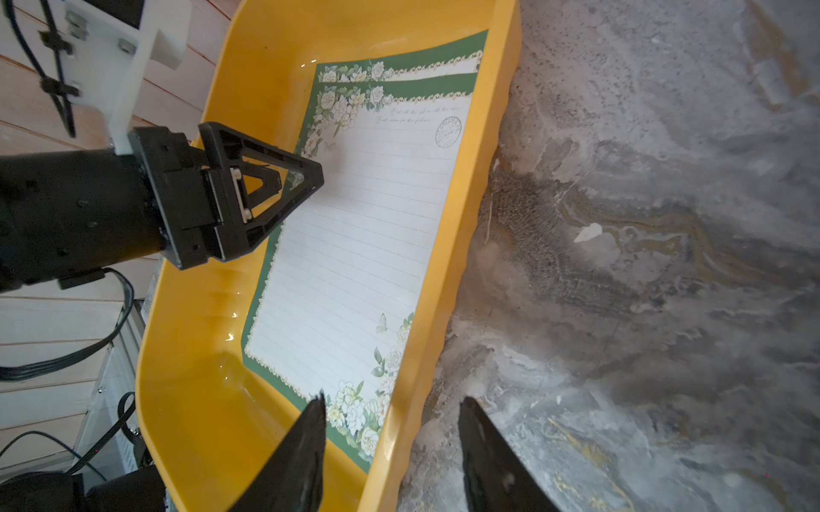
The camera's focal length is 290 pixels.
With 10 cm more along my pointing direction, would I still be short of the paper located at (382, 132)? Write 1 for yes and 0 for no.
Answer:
1
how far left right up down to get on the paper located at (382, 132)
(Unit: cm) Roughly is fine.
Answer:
Left: 1 cm and up: 7 cm
